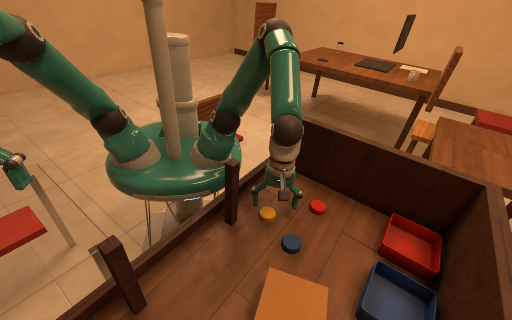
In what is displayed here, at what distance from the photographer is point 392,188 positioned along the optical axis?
2.159ft

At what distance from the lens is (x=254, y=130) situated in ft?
9.15

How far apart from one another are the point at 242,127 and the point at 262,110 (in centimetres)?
59.3

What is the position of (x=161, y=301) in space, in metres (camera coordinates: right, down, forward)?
(-0.187, 0.280, 0.467)

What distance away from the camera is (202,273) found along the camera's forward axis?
0.52 metres

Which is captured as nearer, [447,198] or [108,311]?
[108,311]

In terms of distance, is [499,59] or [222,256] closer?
[222,256]

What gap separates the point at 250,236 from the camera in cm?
60.7

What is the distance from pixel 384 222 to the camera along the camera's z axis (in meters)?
0.68

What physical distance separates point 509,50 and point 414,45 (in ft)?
3.76

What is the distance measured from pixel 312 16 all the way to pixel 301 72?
1.03 metres

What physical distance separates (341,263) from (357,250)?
0.212ft

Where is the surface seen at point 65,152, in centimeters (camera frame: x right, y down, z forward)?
(-174.4, -6.9, 216.0)

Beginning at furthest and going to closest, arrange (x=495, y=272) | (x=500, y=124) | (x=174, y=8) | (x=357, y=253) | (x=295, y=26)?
(x=295, y=26) > (x=174, y=8) > (x=500, y=124) > (x=357, y=253) > (x=495, y=272)

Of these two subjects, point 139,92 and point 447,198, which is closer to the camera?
point 447,198

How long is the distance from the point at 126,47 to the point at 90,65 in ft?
2.15

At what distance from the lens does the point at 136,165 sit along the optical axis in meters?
0.84

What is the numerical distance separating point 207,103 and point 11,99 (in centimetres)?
269.6

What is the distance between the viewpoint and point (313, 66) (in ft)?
8.55

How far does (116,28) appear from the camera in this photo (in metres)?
3.74

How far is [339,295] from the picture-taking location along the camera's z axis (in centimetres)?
50.5

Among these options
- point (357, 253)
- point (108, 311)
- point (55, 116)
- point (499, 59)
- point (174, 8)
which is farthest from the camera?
point (174, 8)

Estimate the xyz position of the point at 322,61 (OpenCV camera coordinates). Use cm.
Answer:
(75.9, -112.5, 269.4)
